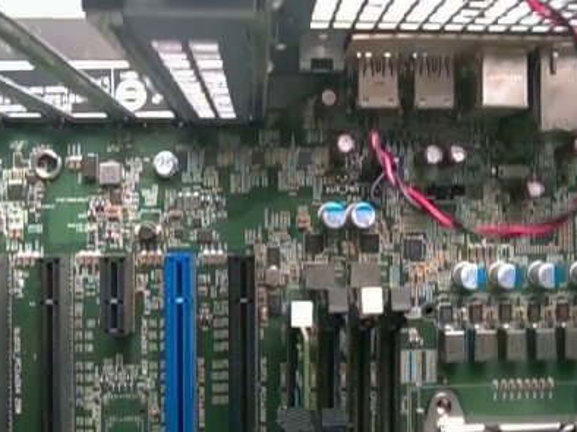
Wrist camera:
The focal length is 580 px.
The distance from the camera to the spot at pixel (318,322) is 19.3 cm.
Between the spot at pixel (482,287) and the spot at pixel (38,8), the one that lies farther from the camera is the spot at pixel (482,287).
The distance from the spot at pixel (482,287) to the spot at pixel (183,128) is 11.6 cm.
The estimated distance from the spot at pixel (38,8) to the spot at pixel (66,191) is 10.8 cm.
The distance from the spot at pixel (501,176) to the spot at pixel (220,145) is 9.7 cm.
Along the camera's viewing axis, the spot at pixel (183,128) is 19.4 cm out.
